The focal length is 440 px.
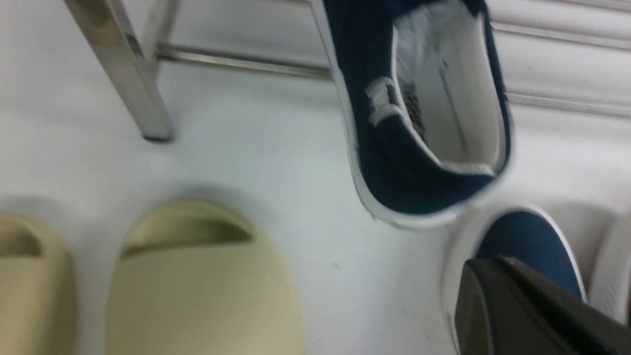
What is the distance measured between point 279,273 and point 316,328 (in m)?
0.05

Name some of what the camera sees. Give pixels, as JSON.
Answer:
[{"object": "shoe", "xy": [419, 124]}]

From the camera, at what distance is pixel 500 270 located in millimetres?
108

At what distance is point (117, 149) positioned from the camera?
1.070 ft

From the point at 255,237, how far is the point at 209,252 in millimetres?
33

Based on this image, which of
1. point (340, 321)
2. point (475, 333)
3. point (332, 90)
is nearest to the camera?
point (475, 333)

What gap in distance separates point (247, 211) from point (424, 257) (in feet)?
0.44

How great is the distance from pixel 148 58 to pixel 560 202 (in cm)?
32.0

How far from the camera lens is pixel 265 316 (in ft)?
0.90

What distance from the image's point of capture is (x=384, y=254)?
326 millimetres

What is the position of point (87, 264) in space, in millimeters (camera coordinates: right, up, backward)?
(-154, -54, -299)

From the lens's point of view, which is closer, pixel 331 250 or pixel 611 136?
pixel 331 250

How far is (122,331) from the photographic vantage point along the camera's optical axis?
256 millimetres

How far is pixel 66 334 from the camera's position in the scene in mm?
279

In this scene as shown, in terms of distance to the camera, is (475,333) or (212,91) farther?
(212,91)

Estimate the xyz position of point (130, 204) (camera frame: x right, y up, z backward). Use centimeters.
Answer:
(-13.2, -1.5, -31.5)

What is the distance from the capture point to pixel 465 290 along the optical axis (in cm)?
11.0

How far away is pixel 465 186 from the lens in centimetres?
19.1
